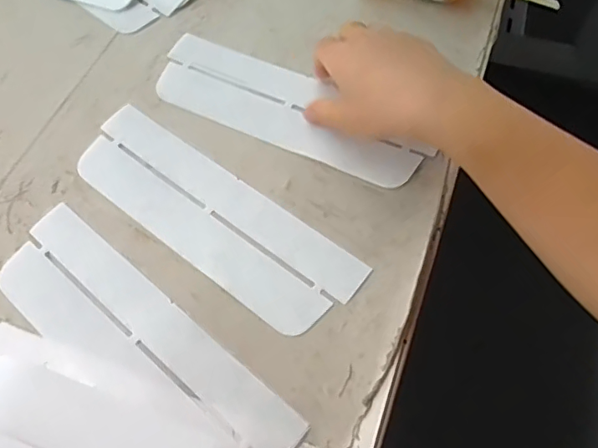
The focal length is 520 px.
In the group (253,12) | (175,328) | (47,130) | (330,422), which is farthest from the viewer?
(253,12)

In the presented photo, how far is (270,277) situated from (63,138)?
0.653 feet

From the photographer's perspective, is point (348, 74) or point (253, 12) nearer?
point (348, 74)

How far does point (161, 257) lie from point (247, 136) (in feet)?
0.364

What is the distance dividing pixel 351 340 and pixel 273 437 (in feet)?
0.236

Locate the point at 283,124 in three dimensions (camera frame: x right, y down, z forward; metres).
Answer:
(-0.012, -0.075, 0.392)

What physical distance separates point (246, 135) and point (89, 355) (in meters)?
0.188

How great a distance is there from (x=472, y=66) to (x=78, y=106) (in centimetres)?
31.4

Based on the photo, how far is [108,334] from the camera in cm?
32.2

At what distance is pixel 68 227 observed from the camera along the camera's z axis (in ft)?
1.178

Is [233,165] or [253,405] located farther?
[233,165]

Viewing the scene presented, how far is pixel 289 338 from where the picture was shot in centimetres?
31.9

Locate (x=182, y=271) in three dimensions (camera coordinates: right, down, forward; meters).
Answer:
(-0.077, 0.031, 0.342)

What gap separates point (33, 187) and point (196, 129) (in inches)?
5.00

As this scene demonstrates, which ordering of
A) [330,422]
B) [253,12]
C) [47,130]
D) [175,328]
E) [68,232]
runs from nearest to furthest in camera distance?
[330,422], [175,328], [68,232], [47,130], [253,12]

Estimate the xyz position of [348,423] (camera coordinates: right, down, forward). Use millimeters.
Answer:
(28, 113, 293)

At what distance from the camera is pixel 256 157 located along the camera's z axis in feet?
1.247

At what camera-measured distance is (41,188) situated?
37.4 centimetres

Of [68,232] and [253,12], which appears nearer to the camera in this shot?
[68,232]

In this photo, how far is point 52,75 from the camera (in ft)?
1.385

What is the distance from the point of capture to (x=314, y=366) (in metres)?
0.310

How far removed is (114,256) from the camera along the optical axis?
34.9 centimetres

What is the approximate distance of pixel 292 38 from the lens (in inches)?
17.07
